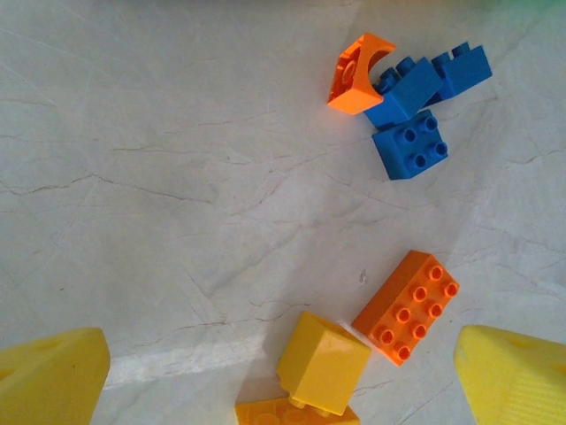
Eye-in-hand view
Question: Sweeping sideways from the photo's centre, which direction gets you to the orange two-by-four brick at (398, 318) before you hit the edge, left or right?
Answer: right

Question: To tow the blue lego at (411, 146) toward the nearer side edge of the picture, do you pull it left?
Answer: no

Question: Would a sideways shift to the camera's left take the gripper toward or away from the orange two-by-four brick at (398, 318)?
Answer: away from

